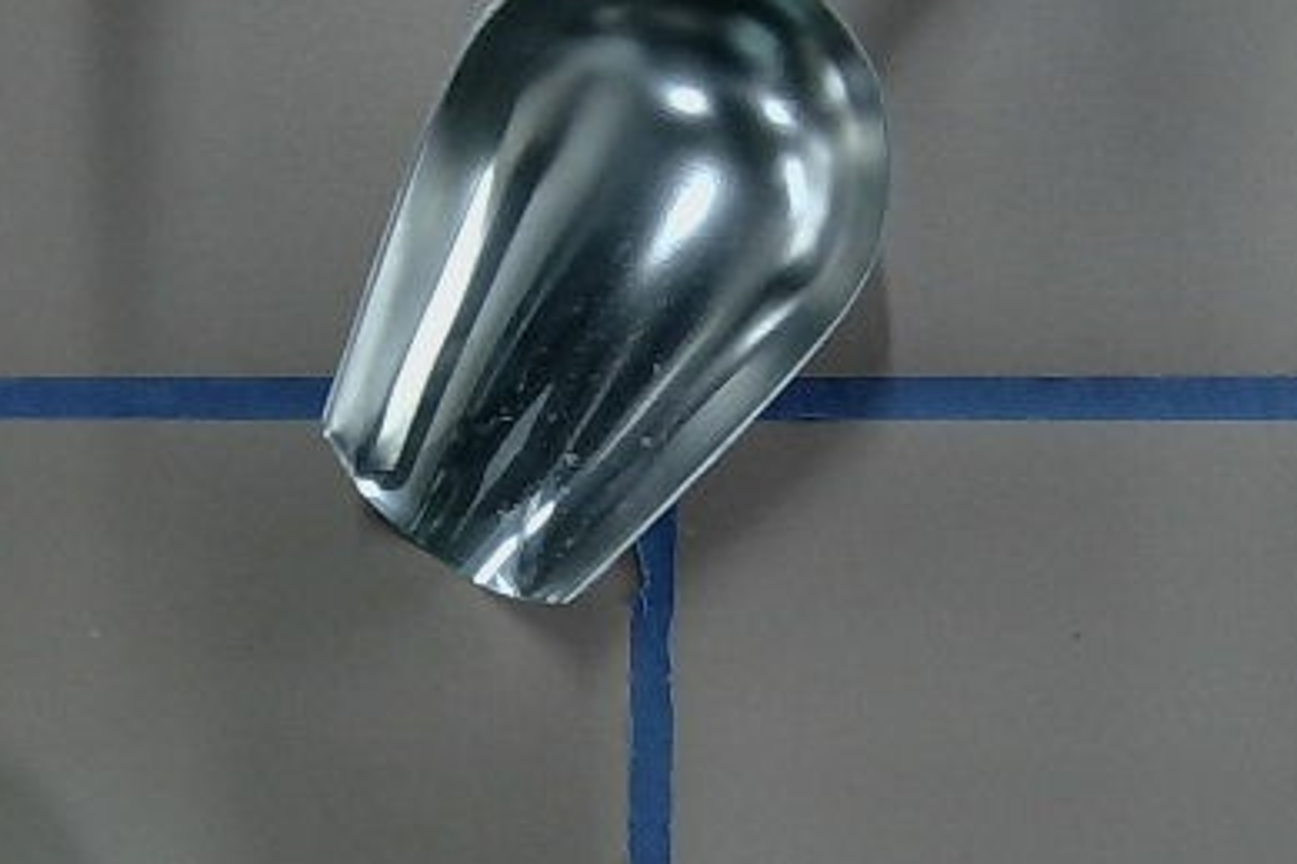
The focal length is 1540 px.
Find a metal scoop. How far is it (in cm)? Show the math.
Location: (605, 258)
Edge pixels: (470, 39), (886, 201)
Apparent size = √((886 - 470)² + (201 - 39)²) = 446 px
True size ≈ 9.5 cm
Distance from the camera = focal length × true size / apparent size = 1540 × 9.5 / 446 = 32.8 cm
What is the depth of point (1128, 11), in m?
0.35
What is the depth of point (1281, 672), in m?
0.34
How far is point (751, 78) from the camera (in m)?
0.33
